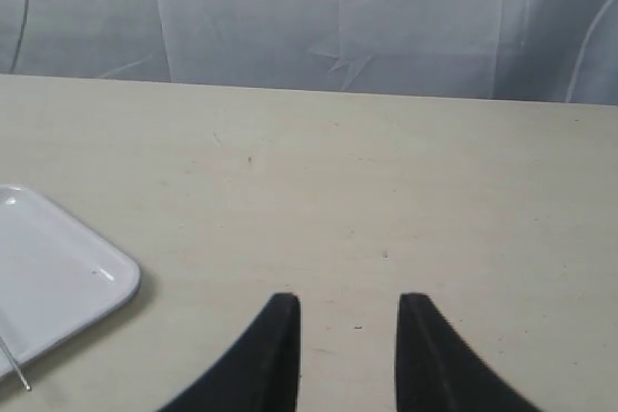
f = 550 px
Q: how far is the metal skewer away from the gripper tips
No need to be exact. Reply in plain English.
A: Roughly 28 cm.
